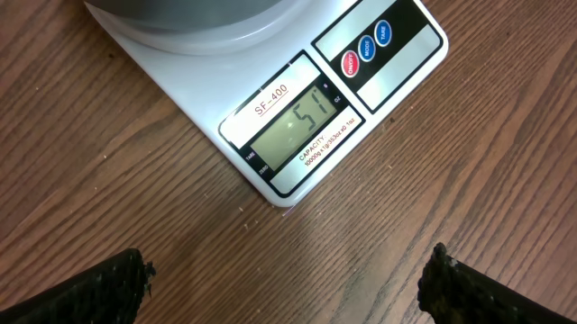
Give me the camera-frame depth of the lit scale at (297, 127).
About 0.166 m
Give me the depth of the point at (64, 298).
About 0.064 m
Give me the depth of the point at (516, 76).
About 0.199 m
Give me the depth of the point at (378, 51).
About 0.174 m
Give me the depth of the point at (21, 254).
About 0.165 m
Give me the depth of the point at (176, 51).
About 0.156 m
